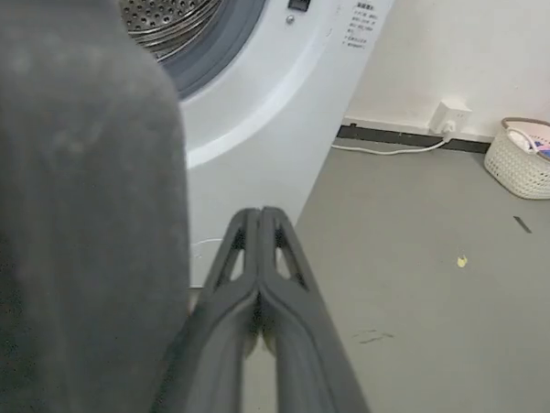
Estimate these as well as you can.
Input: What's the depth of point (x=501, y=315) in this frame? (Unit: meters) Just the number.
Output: 0.909
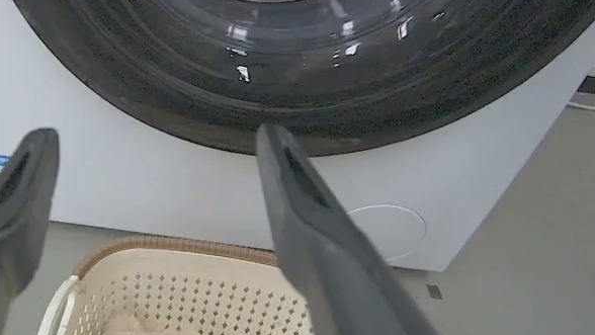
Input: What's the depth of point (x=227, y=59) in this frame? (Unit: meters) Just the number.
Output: 0.446
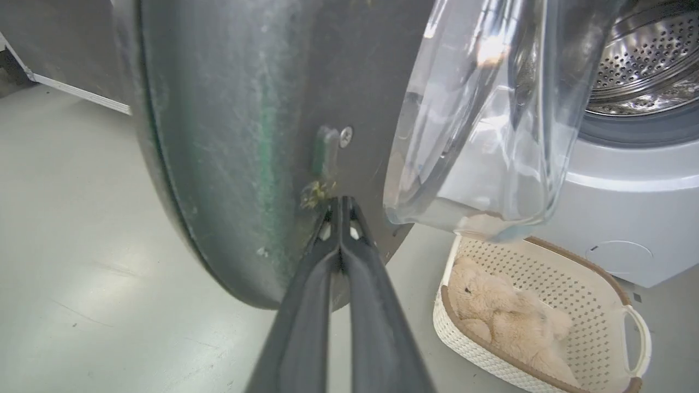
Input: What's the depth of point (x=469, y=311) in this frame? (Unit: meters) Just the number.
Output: 0.470
